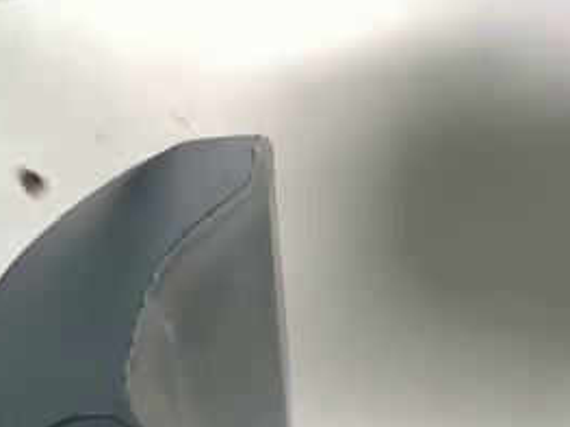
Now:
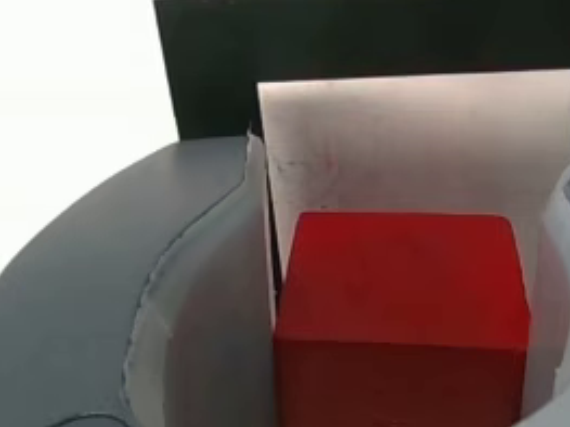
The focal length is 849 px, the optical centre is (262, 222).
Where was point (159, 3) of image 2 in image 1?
out of view
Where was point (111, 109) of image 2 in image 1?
out of view
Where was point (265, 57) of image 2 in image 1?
out of view
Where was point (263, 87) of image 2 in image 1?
out of view
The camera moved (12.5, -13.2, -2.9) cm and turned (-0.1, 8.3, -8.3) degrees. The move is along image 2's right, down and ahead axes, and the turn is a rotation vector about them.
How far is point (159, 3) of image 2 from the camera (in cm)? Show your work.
In image 1: out of view, so can't triangulate
Estimated depth ~ 16.2 cm
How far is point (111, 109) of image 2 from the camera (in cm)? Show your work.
In image 1: out of view, so can't triangulate
Estimated depth ~ 17.6 cm
